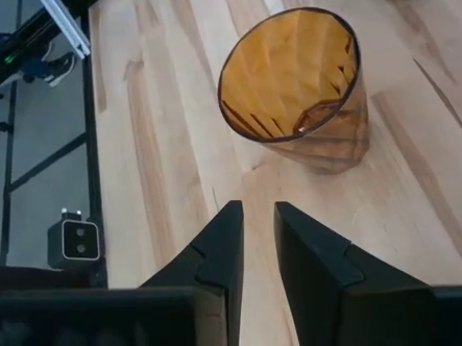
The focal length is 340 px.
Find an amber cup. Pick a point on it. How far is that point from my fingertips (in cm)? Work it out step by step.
Where the fingertips would meet: pixel (267, 215), depth ≈ 10.9 cm
Amber cup: pixel (298, 85), depth ≈ 27.4 cm
Forward = object depth - fingertip depth = 27.4 - 10.9 = 16.5 cm
Right of the fingertips ≈ 4.1 cm
Down from the fingertips ≈ -7.6 cm
Distance = √(forward² + right² + down²) = √(16.5² + 4.1² + (-7.6)²) = 18.6 cm
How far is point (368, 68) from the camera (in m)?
0.30
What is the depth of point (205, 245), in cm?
7.4
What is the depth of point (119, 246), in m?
0.38
